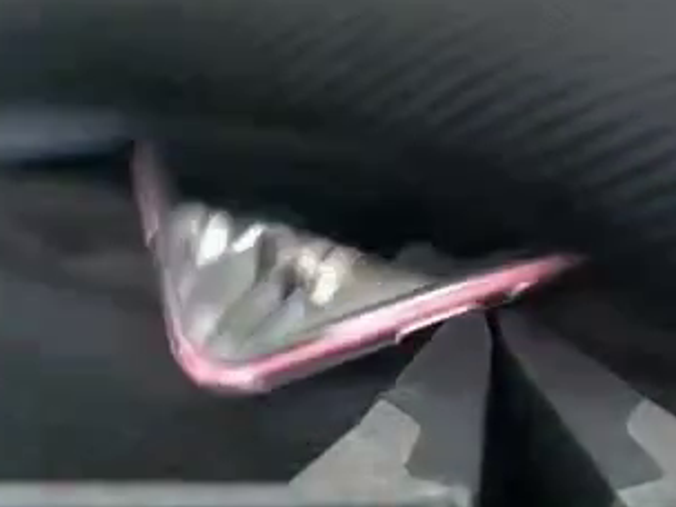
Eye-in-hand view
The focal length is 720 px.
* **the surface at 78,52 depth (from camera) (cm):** 11.5
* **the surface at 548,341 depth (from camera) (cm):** 8.9
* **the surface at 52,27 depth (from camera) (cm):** 11.7
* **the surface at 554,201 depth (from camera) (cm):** 8.6
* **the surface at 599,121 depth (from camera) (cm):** 8.2
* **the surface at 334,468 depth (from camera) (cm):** 6.2
